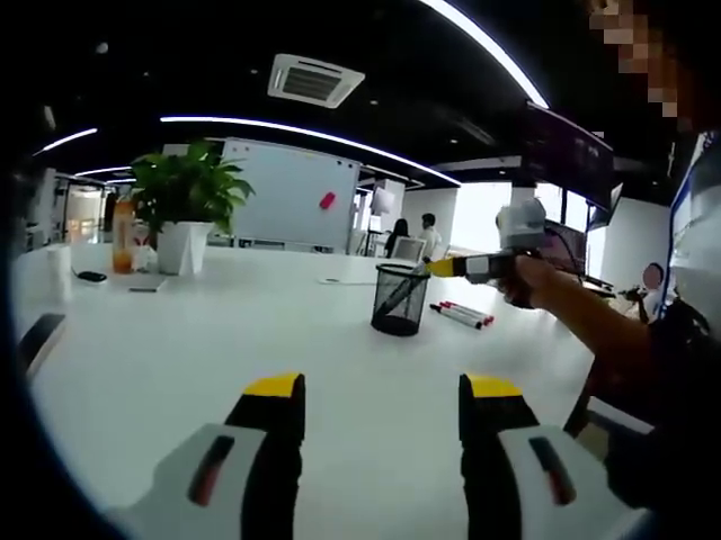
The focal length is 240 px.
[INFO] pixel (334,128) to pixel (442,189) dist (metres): 3.03
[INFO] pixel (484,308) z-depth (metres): 0.59
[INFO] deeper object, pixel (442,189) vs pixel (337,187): pixel (442,189)
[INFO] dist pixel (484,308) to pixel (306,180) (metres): 1.23
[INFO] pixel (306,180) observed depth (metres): 1.34
